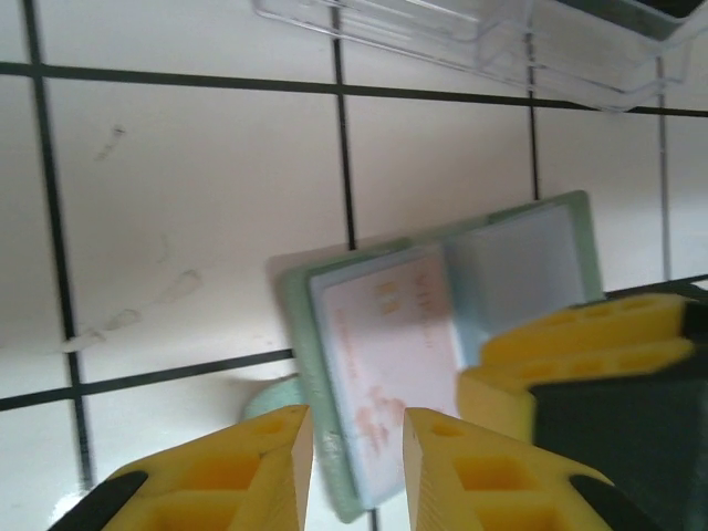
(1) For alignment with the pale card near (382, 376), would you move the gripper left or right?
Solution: Right
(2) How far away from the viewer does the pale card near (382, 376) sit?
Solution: Roughly 0.182 m
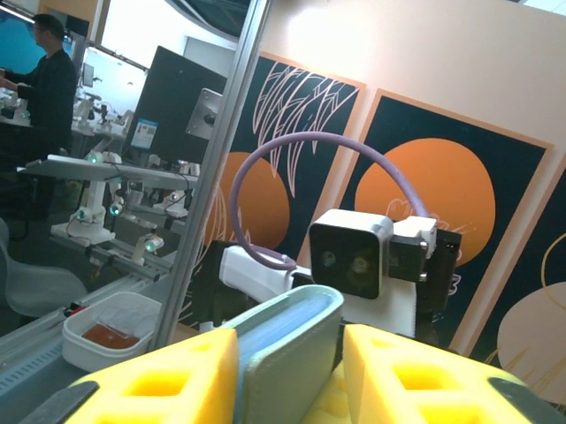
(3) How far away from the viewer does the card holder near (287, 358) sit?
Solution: Roughly 0.109 m
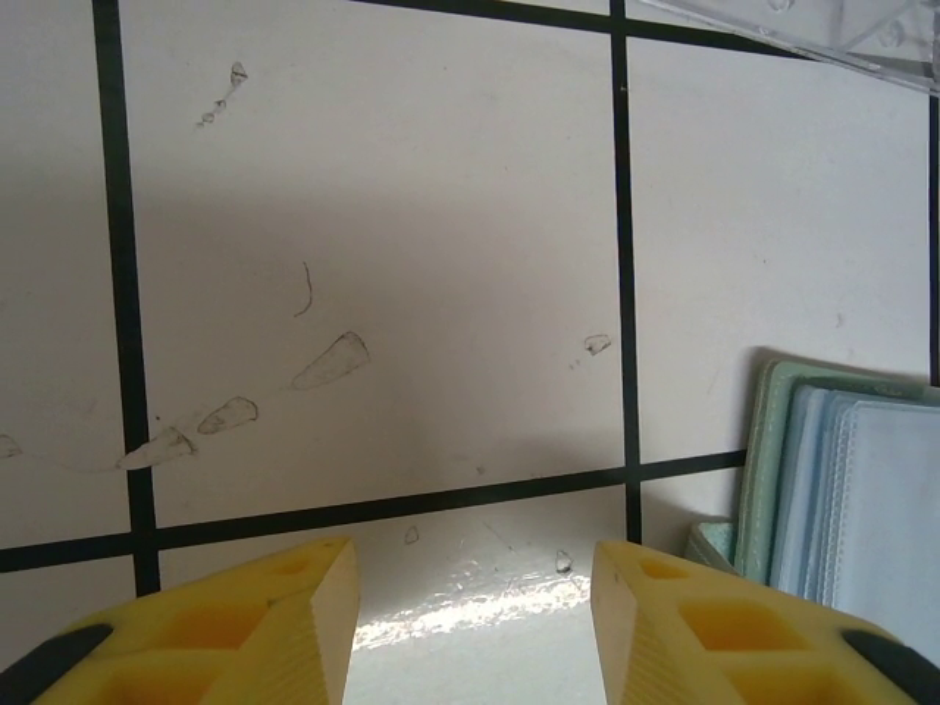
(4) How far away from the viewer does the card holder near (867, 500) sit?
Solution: Roughly 0.140 m
